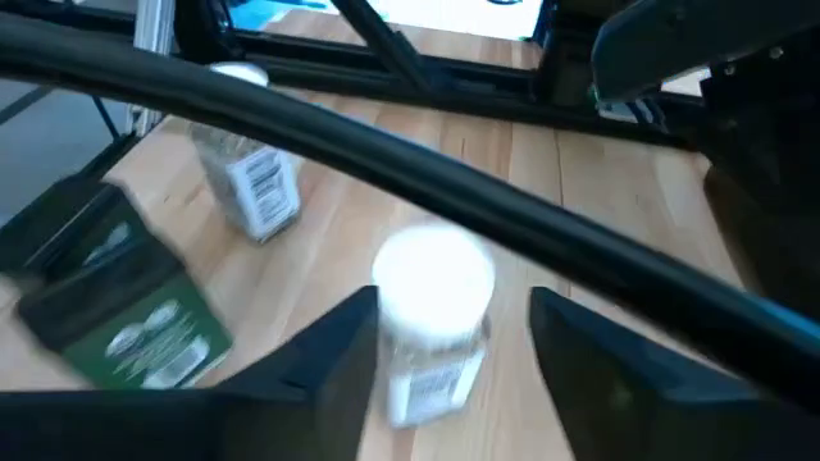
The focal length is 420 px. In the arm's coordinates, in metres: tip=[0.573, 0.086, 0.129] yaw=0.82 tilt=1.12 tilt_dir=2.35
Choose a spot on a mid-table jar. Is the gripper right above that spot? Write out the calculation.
Mid-table jar: at (434, 322)
Spot straight below the gripper: (415, 457)
Offset right in the image ≈ -0.002 m
Offset up in the image ≈ 0.011 m
Image right, in the arm's axes = (cos(yaw), sin(yaw)) = (cos(0.82), sin(0.82)) = (0.682, 0.731)
Image up, in the arm's axes = (-sin(yaw), cos(yaw)) = (-0.731, 0.682)
Move = offset right × image right + offset up × image up = -0.002 × (0.682, 0.731) + 0.011 × (-0.731, 0.682) = (-0.009, 0.006) m
New position = tip + move = (0.573, 0.086) + (-0.009, 0.006) = (0.564, 0.092) m
Length of the move = √((-0.009)² + 0.006²) = 0.011 m
Lined up (within 0.02 m)? 0.011 < 0.02, so yes
